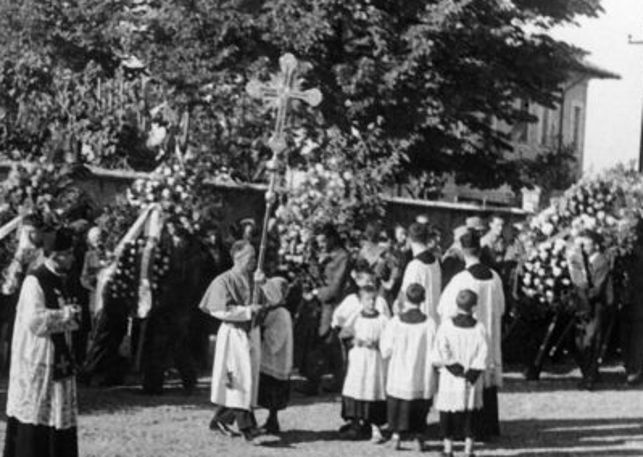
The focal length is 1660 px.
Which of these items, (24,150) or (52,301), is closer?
(52,301)

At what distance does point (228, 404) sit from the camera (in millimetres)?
13637

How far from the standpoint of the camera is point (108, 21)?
32.6 meters

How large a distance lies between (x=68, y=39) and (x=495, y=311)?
20.7 meters

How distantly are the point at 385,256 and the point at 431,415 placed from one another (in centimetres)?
164

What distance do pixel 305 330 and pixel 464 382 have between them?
19.1 feet

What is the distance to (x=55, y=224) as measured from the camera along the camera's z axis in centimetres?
1495

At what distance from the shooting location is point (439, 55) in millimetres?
29428

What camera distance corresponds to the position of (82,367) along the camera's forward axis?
16959 millimetres

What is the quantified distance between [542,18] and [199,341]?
1435cm

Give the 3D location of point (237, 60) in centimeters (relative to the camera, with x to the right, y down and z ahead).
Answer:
(-151, -303, 2996)

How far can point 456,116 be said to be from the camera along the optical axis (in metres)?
30.2

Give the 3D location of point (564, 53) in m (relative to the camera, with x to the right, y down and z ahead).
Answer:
(4.61, -3.32, 31.96)

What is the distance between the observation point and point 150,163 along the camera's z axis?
108 ft

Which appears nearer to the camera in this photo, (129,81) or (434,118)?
(434,118)

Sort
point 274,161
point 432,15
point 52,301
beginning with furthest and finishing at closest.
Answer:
point 432,15, point 274,161, point 52,301

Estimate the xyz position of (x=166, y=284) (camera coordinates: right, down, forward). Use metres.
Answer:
(-1.55, 0.56, 16.62)

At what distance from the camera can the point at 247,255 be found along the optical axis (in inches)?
552

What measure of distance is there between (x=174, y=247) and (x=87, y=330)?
148 cm

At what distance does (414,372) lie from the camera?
13.7m

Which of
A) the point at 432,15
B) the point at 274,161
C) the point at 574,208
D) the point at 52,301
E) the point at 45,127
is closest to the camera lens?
the point at 52,301

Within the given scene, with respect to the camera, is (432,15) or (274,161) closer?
(274,161)

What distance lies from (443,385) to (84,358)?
16.9 feet
